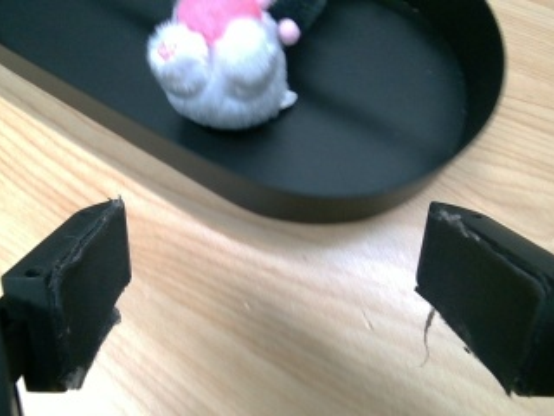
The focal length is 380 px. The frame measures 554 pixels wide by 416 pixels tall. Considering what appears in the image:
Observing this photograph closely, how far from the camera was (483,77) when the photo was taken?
0.567ft

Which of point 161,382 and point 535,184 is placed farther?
point 535,184

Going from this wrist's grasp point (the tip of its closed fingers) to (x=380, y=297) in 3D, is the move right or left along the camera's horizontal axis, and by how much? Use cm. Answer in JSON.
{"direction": "right", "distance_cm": 4.2}

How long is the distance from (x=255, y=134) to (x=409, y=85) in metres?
0.080

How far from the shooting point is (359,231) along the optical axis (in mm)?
162

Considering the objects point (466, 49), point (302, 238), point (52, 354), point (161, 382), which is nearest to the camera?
point (52, 354)

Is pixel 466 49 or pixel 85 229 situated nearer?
pixel 85 229

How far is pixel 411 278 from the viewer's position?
156mm

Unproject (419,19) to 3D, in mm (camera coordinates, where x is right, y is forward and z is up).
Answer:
(75, 205, 99)

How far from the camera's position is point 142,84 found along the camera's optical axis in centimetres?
18.5

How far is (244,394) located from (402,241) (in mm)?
87

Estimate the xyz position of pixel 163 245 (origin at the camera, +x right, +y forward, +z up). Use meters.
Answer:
(-0.048, 0.155, -0.016)

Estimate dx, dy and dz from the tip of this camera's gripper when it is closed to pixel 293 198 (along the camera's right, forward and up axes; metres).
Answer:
(0.008, 0.026, 0.010)

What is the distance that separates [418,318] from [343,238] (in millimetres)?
41

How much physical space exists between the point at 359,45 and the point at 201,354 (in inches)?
6.58

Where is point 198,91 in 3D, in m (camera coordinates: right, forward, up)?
(-0.031, 0.144, 0.046)

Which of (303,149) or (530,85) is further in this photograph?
(530,85)

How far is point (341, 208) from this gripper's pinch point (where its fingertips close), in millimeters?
42

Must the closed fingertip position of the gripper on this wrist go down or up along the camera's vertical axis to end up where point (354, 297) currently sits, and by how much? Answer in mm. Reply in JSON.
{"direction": "down", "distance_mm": 29}

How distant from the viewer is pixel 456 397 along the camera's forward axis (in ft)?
0.458

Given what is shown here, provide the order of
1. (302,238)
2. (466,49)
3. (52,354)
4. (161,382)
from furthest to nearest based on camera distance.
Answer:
(466,49), (302,238), (161,382), (52,354)

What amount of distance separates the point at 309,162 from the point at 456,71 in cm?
9.0

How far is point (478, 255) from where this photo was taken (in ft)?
0.261

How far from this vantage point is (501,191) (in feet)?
0.569

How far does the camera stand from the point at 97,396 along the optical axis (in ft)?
0.431

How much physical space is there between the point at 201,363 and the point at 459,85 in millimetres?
174

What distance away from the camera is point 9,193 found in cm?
16.0
